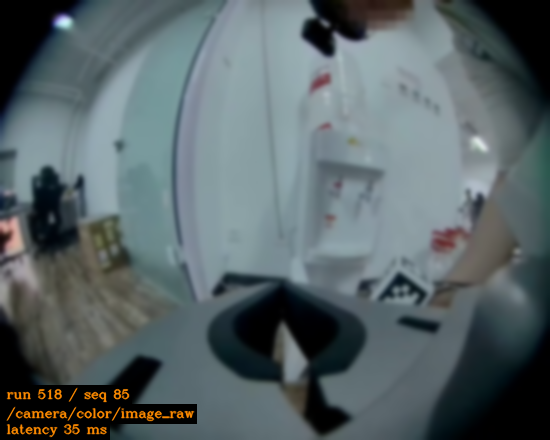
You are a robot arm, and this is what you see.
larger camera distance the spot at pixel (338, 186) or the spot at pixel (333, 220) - the spot at pixel (333, 220)
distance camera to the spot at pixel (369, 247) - 421 millimeters
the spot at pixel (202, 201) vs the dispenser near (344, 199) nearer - the dispenser near (344, 199)
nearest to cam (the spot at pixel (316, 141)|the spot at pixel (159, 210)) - the spot at pixel (316, 141)
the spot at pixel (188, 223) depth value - 476 millimeters
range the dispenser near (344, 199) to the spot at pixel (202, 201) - 590 millimeters
